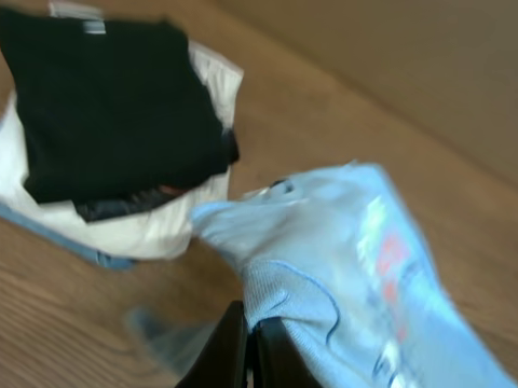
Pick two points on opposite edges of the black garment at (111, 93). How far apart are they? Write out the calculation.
Real size: about 18.7 cm
Edges: (17, 112), (196, 77)
Apparent size = sqrt((196 - 17)^2 + (112 - 77)^2) = 182 px
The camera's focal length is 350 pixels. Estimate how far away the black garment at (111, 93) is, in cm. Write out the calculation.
Depth = focal length * real size / apparent size = 350 * 18.7 / 182 = 36.0 cm
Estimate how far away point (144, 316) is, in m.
0.417
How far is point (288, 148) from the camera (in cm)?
55.2
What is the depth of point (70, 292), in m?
0.411
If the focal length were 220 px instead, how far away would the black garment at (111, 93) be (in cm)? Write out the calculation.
Depth = focal length * real size / apparent size = 220 * 18.7 / 182 = 22.6 cm
